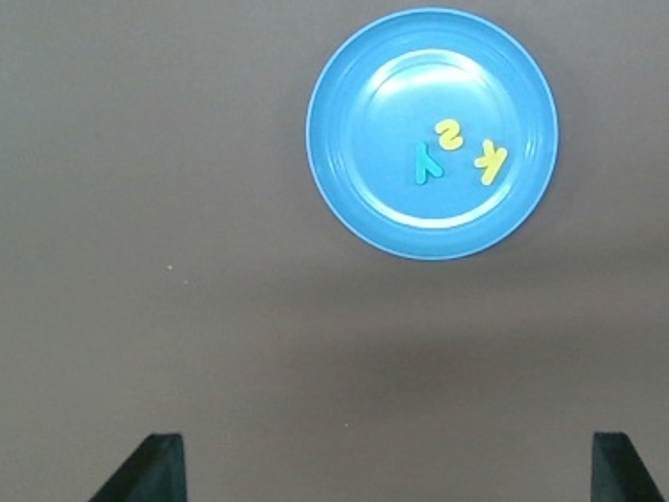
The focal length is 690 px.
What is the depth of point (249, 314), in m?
0.59
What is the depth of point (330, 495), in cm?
60.1
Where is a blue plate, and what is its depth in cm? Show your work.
Position in the image: (431, 118)
Edge pixels: (433, 9), (433, 259)
Span in the image = 259 − 9 = 250 px
Real span ≈ 19.7 cm
Depth = focal length × real span ÷ span in the image = 690 × 19.7 ÷ 250 = 54.4 cm
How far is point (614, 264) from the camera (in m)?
0.57
